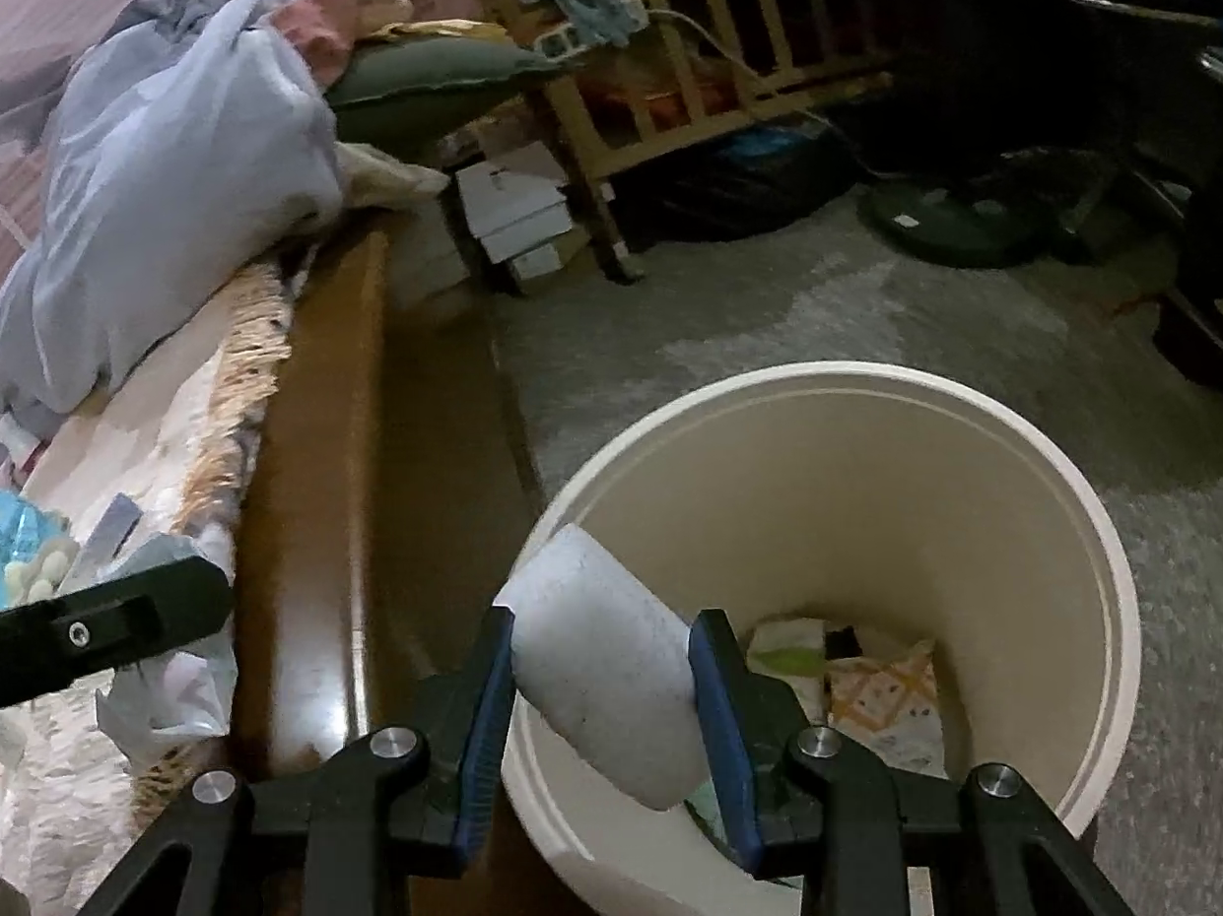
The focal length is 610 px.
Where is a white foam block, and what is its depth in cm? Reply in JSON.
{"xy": [595, 647], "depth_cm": 10.9}
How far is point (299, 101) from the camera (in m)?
0.316
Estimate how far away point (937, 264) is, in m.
0.810
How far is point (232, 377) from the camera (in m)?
0.302
